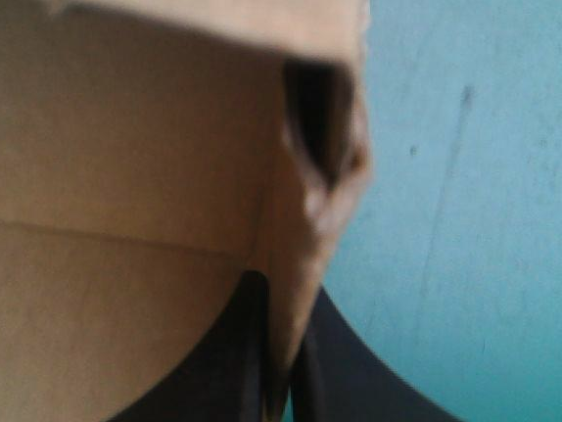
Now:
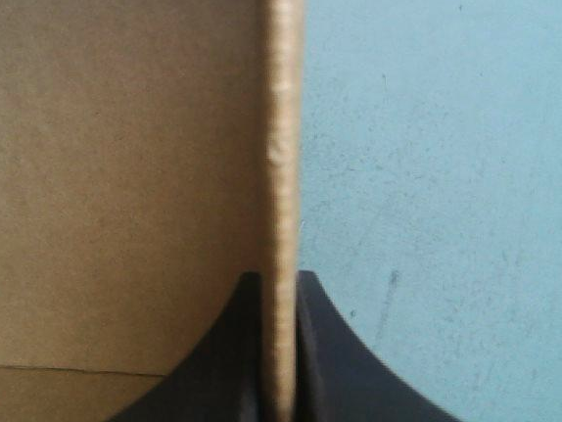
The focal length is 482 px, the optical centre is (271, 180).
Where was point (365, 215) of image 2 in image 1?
[425, 12]
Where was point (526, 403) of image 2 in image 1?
out of view
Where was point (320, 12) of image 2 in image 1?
out of view
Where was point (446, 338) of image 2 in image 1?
[539, 167]
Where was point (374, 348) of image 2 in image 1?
[442, 190]
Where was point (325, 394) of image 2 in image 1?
on the gripper
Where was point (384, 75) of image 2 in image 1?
out of view
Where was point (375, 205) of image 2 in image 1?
out of view
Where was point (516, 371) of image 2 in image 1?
out of view
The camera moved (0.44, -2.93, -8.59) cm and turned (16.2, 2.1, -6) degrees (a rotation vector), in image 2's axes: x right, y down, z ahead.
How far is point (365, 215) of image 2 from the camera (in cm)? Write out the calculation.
In image 1: (425, 12)
Lens distortion: small
With the camera's turn undone = (425, 12) rotated by (-16.2, -2.1, 6) degrees = (407, 170)
Shift in y = 170 - 215 = -45 px
Pixels from centre = 170 - 180 = -10 px
Depth = (focal length × move down - pixels from centre × move ahead) / shift = (482 × (-2.93) - (-10) × (-8.59)) / (-45) = (-1412.26 - 85.9) / (-45) = -1498.16 / (-45) = 33.3 cm
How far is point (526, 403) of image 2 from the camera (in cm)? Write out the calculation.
In image 1: out of view, so can't triangulate
Estimated depth ≈ 32.1 cm
